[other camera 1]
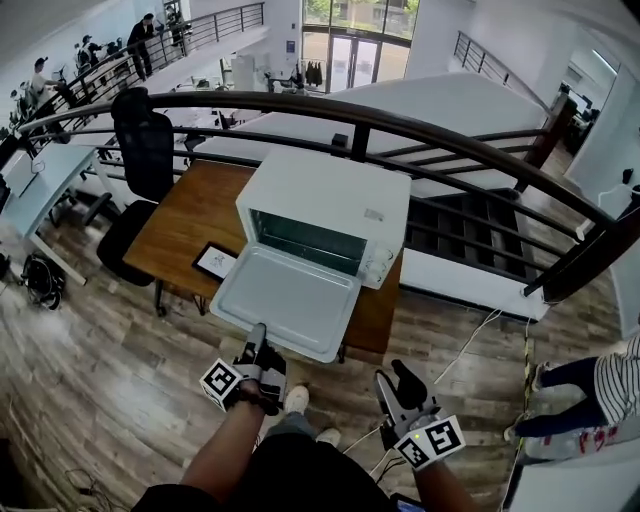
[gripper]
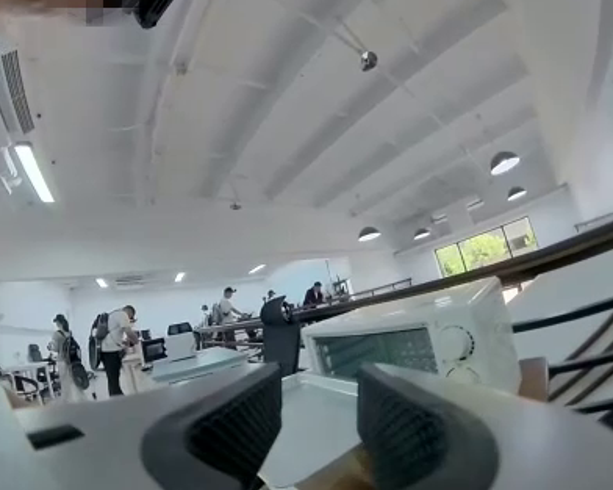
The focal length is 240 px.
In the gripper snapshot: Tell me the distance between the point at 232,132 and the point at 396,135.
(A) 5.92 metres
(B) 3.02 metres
B
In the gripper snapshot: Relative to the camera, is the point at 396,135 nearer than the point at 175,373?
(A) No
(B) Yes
A
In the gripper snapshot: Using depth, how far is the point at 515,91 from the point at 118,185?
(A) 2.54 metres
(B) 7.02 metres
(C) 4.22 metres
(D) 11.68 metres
B
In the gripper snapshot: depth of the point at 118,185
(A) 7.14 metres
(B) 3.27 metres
B
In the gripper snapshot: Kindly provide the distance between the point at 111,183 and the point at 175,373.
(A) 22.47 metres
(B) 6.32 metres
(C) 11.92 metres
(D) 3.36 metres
D
